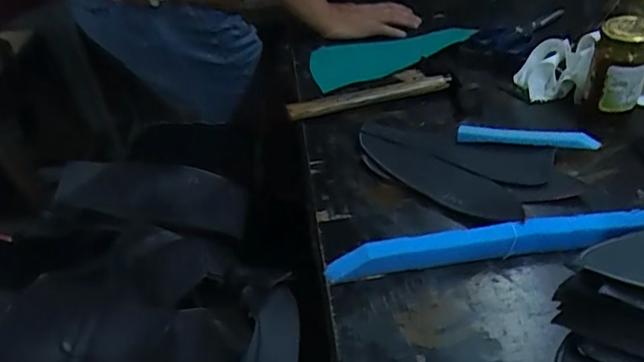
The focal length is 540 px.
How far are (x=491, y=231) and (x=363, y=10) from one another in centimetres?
41.5

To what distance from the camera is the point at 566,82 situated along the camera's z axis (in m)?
0.636

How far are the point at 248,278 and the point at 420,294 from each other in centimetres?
16.1

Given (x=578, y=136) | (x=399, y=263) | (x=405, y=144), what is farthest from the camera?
(x=405, y=144)

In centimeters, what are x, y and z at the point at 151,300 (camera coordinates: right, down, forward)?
(-18.7, 13.2, 60.0)

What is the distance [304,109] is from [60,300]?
352mm

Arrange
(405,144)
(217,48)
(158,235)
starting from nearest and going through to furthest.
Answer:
1. (405,144)
2. (158,235)
3. (217,48)

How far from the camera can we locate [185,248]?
663mm

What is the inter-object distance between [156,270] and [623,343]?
49.9 centimetres

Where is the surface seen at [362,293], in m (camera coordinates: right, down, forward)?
(0.035, 0.096, 0.460)

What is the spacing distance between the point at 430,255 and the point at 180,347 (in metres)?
0.276

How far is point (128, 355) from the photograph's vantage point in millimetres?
562

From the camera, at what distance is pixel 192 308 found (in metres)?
0.575

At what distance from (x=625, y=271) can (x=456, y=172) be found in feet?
0.832

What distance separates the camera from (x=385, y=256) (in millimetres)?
461

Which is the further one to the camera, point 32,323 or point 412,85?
point 412,85

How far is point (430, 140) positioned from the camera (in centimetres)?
60.7

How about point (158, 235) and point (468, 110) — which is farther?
point (158, 235)

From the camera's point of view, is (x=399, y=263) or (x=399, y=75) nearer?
(x=399, y=263)

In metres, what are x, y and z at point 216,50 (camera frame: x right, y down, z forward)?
(-0.199, -0.245, 1.037)

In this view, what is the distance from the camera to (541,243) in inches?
18.24

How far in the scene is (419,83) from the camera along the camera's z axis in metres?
0.665

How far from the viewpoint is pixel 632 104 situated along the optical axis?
590mm
